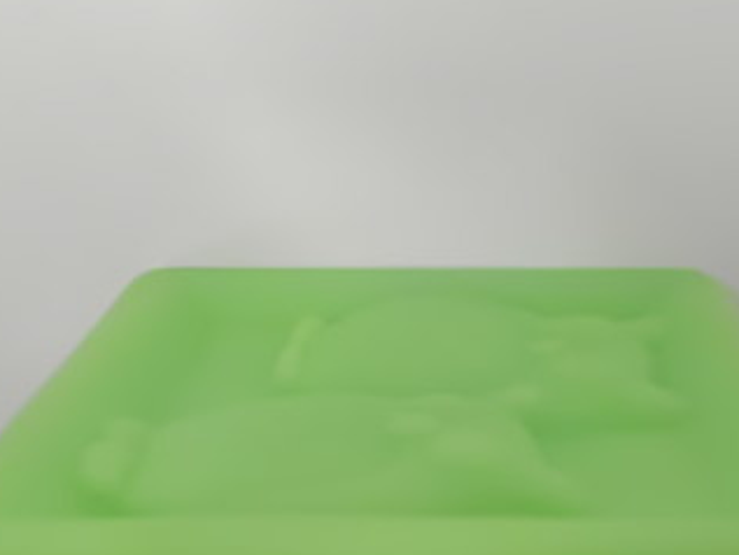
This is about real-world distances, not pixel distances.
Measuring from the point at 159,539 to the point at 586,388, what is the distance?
0.114 ft

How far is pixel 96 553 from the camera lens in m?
0.069

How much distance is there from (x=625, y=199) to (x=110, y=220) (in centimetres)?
4.8

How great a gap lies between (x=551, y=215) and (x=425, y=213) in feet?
0.039

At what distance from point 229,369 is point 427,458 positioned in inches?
0.82

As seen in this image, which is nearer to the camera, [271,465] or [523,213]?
[271,465]

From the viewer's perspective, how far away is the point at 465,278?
111 millimetres

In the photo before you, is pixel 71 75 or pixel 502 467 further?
pixel 71 75

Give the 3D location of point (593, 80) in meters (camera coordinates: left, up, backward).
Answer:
(-0.020, 0.018, -0.107)

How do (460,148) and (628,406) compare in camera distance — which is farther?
(460,148)

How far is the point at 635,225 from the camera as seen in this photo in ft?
0.362

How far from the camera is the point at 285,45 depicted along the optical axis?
108 millimetres

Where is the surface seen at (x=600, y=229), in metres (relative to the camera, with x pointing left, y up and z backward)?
(-0.022, 0.005, -0.111)

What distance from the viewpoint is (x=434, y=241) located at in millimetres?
112

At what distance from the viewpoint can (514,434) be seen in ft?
0.266

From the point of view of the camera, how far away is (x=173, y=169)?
11.1cm

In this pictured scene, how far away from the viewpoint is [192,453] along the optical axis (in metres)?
0.079

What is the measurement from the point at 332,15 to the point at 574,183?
0.027 metres

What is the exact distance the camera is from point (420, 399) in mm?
86

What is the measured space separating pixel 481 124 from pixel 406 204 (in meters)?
0.010

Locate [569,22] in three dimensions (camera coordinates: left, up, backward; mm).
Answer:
(-18, 23, -106)
